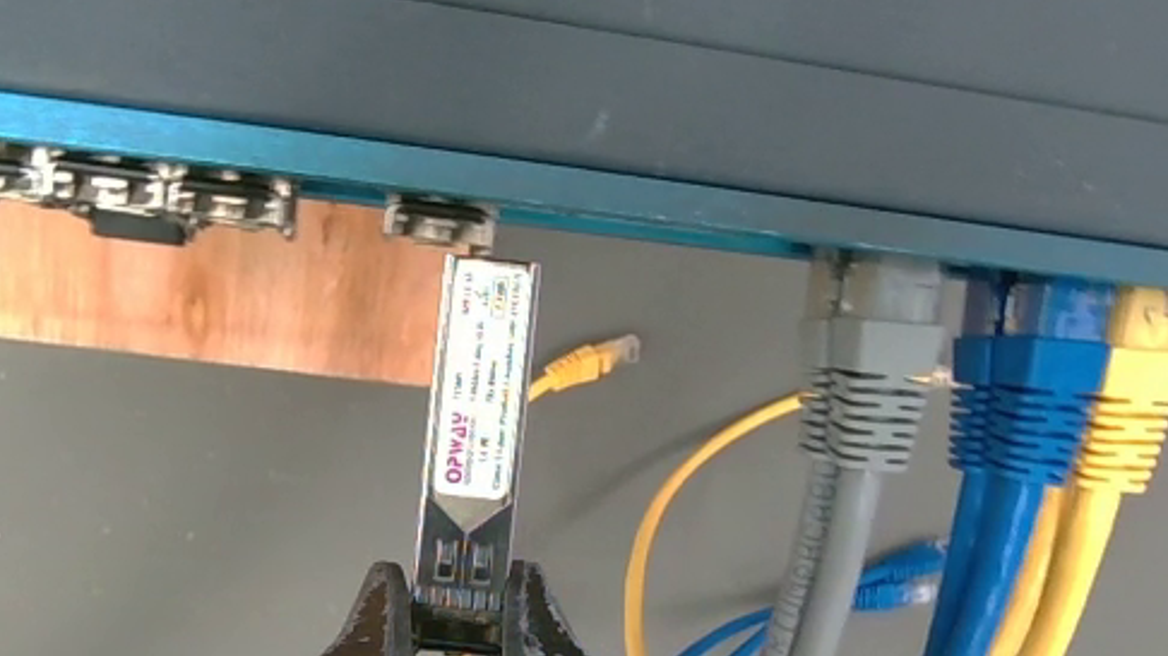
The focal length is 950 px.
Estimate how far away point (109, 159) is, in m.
0.111
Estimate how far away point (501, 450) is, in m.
0.129
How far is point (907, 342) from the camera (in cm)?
13.3
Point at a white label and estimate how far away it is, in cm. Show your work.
Pixel: (477, 385)
Endpoints: (469, 496), (494, 262)
Size in pixels = √((494 − 469)² + (496 − 262)²) = 235 px
True size ≈ 3.2 cm
Depth = focal length × true size / size in pixels = 950 × 3.2 / 235 = 12.9 cm
